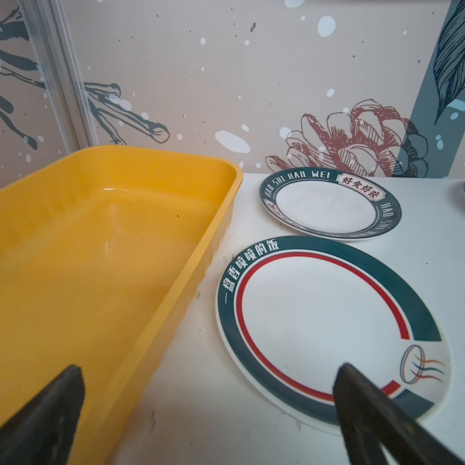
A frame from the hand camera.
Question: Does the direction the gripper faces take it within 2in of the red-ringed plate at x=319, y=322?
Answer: No

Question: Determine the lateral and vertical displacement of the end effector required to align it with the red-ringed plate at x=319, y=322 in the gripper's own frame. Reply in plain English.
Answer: It's 4.0in to the right and 3.5in down.

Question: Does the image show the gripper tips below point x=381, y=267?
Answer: Yes.

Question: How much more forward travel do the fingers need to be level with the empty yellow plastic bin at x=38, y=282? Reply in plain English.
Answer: The empty yellow plastic bin: 6.3in.

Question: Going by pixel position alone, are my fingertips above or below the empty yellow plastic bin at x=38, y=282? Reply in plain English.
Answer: The fingertips appear below the empty yellow plastic bin at x=38, y=282 in the picture.

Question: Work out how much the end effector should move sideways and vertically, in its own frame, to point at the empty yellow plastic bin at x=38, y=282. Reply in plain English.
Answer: You'd move 6.8in to the left and 3.3in down.

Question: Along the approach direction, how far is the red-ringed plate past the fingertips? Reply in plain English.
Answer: Something like 4.3in.

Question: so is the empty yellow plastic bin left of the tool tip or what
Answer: Yes

